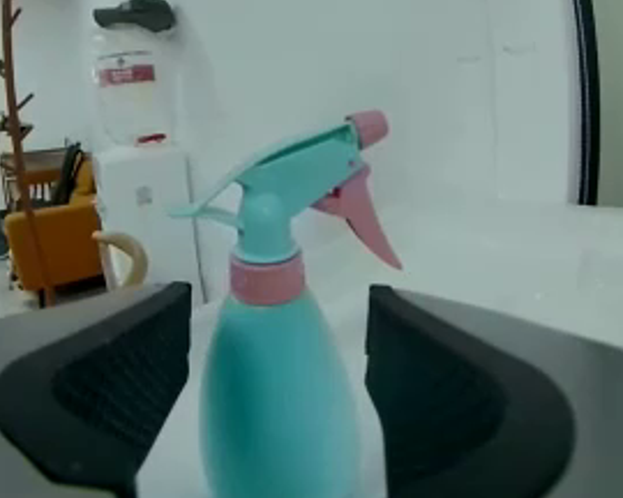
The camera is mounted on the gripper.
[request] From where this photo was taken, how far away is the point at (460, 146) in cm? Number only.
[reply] 45.8
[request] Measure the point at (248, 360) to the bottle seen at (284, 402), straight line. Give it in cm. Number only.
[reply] 2.3
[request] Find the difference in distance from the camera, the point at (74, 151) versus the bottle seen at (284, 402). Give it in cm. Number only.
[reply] 174.2
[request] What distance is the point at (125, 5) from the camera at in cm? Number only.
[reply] 78.9
